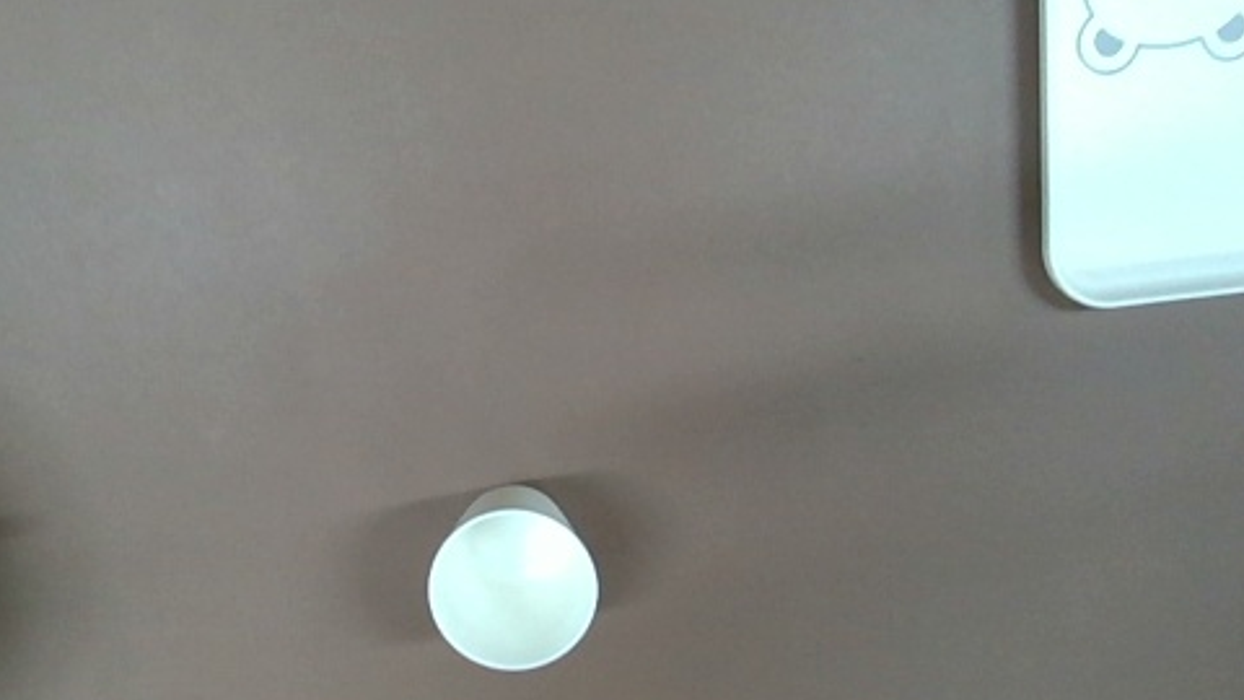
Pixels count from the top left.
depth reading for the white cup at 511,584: 46.2 cm
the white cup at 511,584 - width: 7.6 cm
